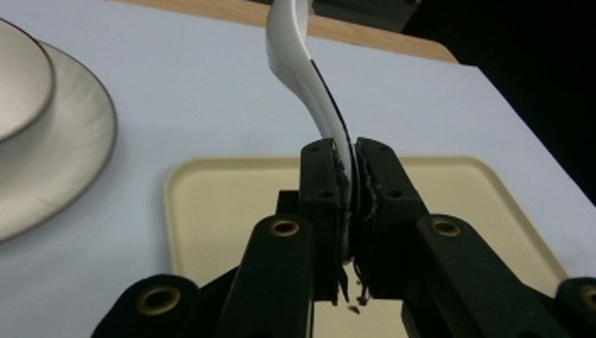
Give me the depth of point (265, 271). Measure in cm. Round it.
About 6 cm from the camera.
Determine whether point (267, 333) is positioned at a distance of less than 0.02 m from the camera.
No.
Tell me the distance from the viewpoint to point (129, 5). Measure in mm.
Point (129, 5) sits about 387 mm away.
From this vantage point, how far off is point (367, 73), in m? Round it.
Maybe 0.49 m.
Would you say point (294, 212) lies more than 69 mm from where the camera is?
Yes.
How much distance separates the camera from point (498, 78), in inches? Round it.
Approximately 43 in.
